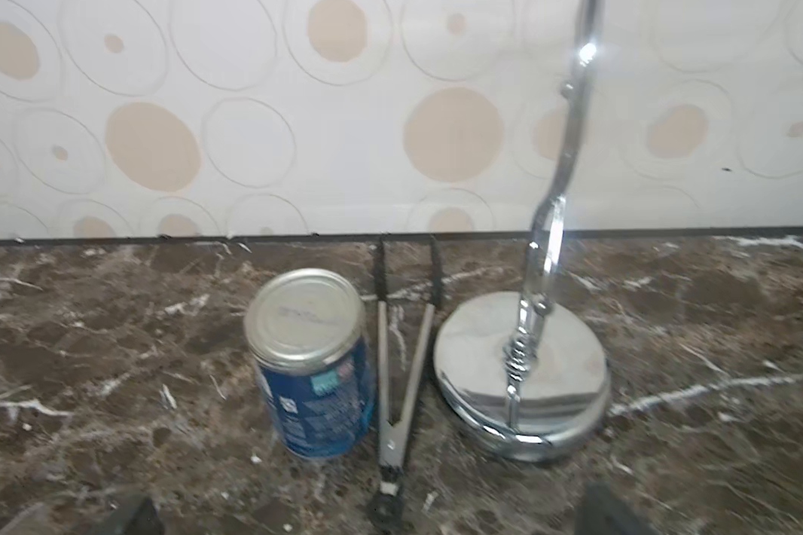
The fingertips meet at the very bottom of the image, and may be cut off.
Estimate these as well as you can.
how far ahead of the gripper tips is the tin can at pixel [306, 311] along its axis
=> 0.229 meters or so.
Looking at the image, is the tin can at pixel [306, 311] situated on the gripper's left or right?
=> From what I can see, left.
